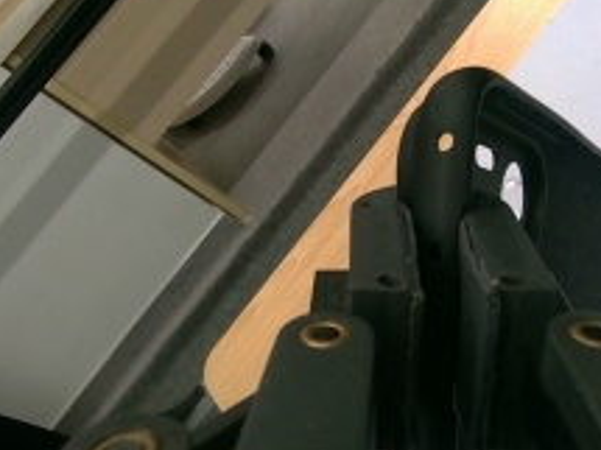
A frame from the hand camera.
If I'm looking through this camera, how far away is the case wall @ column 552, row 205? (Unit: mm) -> 148 millimeters
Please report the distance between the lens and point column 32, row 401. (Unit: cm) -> 154.8 centimeters
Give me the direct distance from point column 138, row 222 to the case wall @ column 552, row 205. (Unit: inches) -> 55.3 inches
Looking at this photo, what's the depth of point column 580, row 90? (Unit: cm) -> 40.2 centimeters
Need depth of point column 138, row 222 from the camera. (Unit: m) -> 1.481 meters
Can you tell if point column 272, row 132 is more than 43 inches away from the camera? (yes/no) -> yes
